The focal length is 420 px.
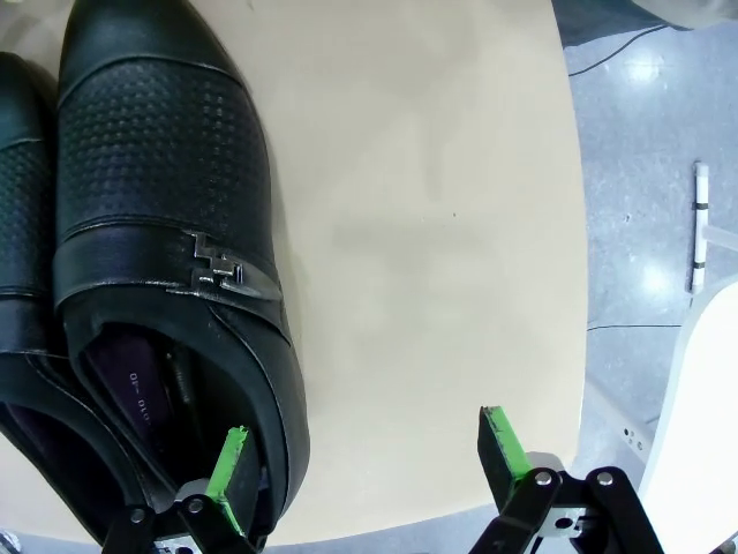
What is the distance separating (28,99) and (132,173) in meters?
0.095

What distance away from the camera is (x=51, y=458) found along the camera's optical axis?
14.8cm

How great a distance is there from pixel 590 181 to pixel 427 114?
1.129 metres

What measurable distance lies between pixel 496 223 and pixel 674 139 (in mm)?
1349

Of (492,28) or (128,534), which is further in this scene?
(492,28)

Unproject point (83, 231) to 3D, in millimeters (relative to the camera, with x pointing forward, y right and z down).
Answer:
(116, -94, -20)

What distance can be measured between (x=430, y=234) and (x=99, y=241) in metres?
0.153

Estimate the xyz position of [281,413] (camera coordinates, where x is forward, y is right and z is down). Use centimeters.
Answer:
(15.1, -3.2, 4.6)

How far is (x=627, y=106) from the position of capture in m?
1.019

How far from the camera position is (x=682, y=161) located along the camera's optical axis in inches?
42.47

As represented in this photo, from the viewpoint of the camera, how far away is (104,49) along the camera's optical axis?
0.128m

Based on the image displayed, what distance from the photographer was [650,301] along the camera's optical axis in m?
1.240

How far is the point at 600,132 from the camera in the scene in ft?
3.423

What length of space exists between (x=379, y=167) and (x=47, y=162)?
0.160m

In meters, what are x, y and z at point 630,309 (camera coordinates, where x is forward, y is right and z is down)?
(1.244, 0.903, 0.065)

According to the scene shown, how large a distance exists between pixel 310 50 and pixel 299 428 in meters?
0.172

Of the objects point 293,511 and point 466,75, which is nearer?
point 466,75

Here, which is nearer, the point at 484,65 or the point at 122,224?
the point at 122,224

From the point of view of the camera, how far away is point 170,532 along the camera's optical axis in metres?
0.082

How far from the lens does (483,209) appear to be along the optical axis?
8.23 inches

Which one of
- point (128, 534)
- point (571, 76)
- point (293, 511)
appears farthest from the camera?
point (571, 76)

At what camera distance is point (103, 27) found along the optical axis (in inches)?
4.99

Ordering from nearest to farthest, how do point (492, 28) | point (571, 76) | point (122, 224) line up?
point (122, 224)
point (492, 28)
point (571, 76)
